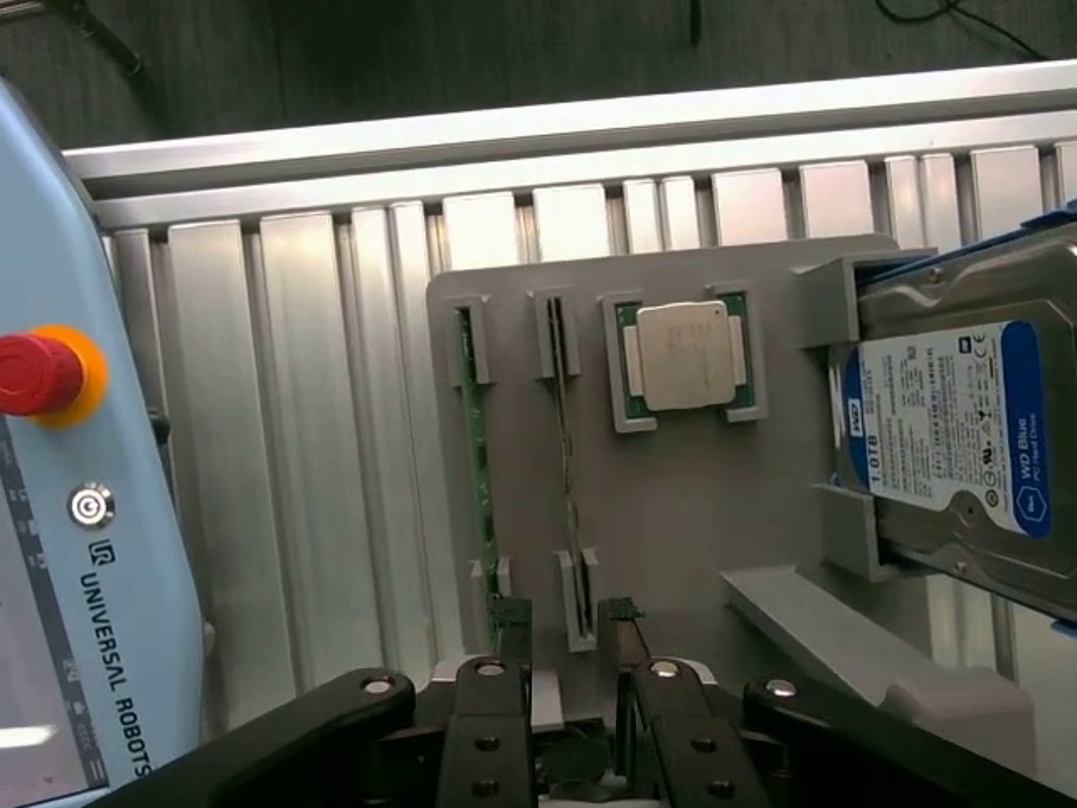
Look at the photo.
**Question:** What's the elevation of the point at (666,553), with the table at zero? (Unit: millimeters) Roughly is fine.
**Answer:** 0

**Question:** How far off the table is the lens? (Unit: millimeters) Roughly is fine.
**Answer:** 288

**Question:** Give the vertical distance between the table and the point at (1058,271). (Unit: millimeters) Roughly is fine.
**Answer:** 130

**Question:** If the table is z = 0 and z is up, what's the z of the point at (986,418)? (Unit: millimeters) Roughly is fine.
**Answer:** 100

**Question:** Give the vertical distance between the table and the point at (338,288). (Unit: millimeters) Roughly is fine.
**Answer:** 0

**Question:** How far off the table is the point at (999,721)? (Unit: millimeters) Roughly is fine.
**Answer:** 138

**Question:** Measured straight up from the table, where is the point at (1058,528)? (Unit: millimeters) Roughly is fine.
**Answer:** 121

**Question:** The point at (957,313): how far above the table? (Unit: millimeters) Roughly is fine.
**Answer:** 93

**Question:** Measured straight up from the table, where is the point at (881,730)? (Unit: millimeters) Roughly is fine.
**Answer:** 201

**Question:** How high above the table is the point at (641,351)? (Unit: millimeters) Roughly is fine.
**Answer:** 18

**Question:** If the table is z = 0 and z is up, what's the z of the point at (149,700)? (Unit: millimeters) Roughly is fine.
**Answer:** 38

